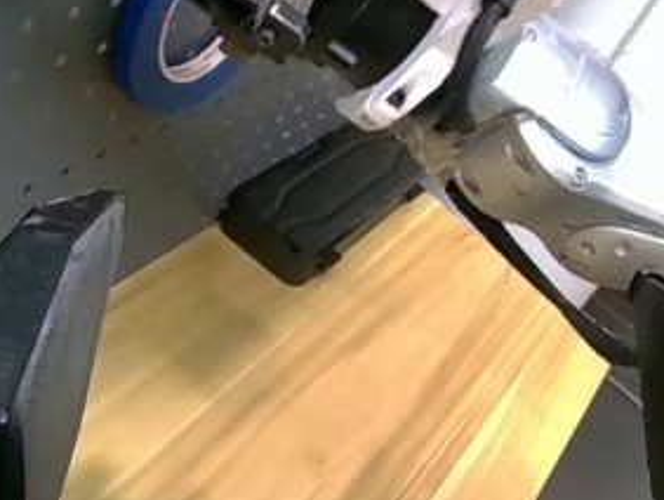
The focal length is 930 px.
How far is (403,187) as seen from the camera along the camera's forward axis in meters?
0.762

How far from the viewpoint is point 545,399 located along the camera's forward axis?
620 mm

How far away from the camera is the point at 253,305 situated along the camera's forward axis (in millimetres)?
611

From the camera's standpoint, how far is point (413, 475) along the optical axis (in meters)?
0.543

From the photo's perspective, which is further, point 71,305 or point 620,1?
point 620,1

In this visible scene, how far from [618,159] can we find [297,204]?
362 millimetres

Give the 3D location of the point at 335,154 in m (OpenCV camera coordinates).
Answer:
(0.002, -0.077, 0.753)

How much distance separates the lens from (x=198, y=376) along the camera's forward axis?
554 mm

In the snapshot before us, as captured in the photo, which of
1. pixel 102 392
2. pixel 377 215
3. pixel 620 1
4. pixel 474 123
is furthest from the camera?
pixel 620 1

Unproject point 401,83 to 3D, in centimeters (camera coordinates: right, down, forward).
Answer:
(2.3, -5.5, 30.7)

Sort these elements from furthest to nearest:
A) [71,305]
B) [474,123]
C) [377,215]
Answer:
[377,215] > [474,123] > [71,305]

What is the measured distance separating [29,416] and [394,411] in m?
0.504

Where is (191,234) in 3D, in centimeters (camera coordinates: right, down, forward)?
(-9.2, -1.0, 60.7)

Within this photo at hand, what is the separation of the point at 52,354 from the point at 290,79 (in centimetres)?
53.1

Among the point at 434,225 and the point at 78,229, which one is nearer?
the point at 78,229

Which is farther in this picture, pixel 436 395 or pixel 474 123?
pixel 436 395

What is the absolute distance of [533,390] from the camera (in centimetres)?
62.2

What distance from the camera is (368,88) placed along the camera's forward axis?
317 mm

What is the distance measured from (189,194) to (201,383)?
11.3cm

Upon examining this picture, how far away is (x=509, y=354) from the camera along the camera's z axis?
64.1cm

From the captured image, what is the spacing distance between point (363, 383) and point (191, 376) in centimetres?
10.8

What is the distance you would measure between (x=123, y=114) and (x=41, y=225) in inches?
13.73

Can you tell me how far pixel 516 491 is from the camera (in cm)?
55.6
